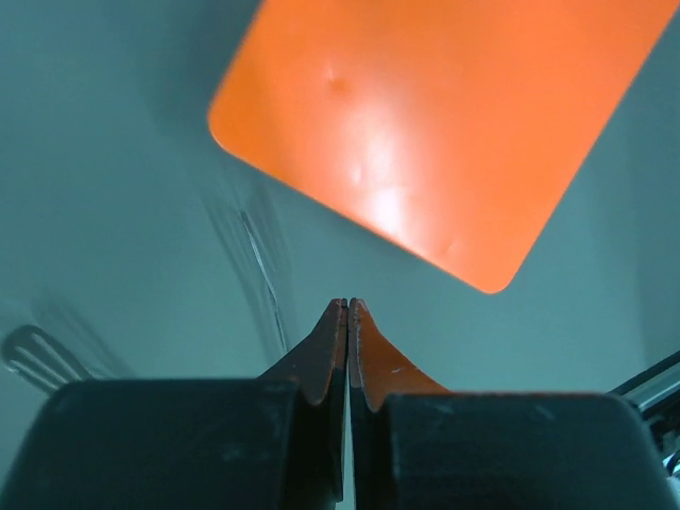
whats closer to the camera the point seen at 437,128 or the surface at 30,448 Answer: surface at 30,448
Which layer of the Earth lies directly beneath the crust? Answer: The mantle
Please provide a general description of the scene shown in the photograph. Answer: A glossy orange panel with rounded corners lies on a plain blue-green surface, with light reflecting from its face. A thin, slender object and part of a dark, looped or slotted utensil lie to the left. The dark jaws of a gripper extend into view from the bottom edge.
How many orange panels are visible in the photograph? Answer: There is one orange panel visible.
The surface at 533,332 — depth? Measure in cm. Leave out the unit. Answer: 37
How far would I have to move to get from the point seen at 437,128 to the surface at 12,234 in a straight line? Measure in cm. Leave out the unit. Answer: 24
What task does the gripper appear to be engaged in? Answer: The gripper appears to be positioned above a surface, possibly in preparation for picking up one of the objects lying there.
